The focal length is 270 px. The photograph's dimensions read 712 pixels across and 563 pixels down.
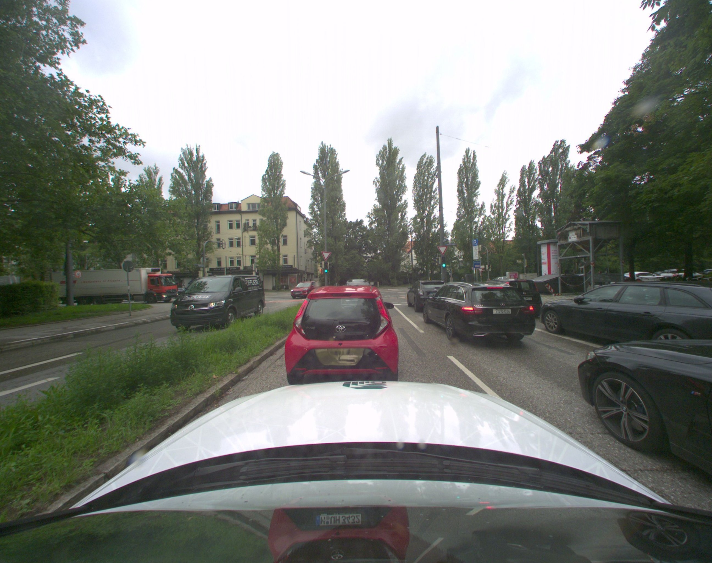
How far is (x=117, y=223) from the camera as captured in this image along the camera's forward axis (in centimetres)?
1247

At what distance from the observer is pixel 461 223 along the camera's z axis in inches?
2260

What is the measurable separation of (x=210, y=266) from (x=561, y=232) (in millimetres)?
64068

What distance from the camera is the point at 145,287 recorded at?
27.4 metres

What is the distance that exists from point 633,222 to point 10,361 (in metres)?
28.4

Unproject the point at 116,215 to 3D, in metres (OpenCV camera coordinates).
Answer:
(-12.33, -3.22, 13.43)

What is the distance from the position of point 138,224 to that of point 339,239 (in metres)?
39.0

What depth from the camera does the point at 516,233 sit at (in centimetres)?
6136

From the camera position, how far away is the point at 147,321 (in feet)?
40.5

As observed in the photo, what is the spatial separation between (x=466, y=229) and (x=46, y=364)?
58795 mm

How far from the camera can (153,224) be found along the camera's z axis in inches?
546

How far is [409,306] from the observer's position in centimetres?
1544

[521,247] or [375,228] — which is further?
[521,247]

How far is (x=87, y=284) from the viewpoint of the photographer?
27.0 metres

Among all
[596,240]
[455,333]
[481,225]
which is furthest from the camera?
[481,225]

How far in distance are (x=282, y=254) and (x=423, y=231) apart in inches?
1257

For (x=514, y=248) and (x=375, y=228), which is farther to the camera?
(x=514, y=248)

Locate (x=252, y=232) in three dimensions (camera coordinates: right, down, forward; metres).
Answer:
(-24.02, -10.42, 59.02)

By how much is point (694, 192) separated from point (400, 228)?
125ft

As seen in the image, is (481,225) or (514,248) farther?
(514,248)

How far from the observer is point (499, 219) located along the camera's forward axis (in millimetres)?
58021

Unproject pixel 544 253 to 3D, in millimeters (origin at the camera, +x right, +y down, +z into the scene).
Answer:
(16285, -2345, 23600)

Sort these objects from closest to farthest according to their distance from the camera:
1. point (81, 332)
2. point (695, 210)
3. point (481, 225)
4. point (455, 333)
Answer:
point (455, 333), point (81, 332), point (695, 210), point (481, 225)
